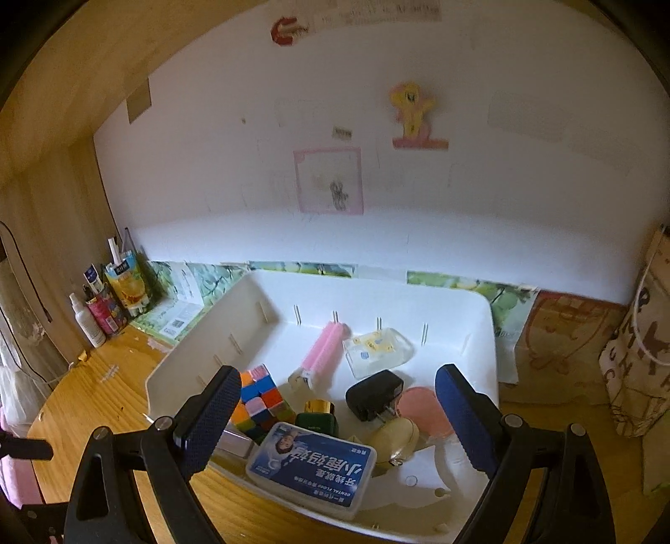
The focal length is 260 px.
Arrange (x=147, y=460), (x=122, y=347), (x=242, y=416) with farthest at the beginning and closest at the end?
(x=122, y=347), (x=242, y=416), (x=147, y=460)

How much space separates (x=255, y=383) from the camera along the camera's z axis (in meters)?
0.235

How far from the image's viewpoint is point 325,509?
125mm

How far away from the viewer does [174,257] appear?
1.336ft

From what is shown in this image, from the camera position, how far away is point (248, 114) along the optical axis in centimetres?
22.0

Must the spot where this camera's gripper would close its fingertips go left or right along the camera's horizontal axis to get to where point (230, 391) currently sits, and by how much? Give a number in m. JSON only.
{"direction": "left", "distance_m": 0.048}

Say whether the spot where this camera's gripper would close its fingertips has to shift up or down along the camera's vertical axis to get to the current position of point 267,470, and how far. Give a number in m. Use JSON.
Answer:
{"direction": "down", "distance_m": 0.092}

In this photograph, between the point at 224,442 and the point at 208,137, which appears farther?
the point at 208,137

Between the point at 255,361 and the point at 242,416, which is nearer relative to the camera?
the point at 242,416

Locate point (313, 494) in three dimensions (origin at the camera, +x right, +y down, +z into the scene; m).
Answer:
(-0.017, 0.135, 0.136)

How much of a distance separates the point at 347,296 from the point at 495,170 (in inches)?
8.67

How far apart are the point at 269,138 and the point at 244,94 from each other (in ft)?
0.217

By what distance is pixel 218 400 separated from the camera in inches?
3.43

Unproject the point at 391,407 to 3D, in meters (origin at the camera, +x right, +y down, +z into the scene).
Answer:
(0.054, 0.115, 0.244)

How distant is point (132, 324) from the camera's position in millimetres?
437

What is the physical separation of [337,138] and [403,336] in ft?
0.799

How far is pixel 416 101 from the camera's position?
6.65 inches

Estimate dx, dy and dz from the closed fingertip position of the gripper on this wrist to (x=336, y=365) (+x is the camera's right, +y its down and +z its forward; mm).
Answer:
(-3, 50, 181)

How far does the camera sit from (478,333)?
0.805 ft

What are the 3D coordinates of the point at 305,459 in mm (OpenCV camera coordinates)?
(-25, 121, 162)

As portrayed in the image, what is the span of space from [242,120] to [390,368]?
0.331 meters

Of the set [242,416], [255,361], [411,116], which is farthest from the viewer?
[255,361]

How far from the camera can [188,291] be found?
1.479 ft

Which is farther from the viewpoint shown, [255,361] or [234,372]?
[255,361]

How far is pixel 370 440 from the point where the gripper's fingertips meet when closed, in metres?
0.126

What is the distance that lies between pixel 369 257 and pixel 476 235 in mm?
119

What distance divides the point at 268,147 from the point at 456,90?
198mm
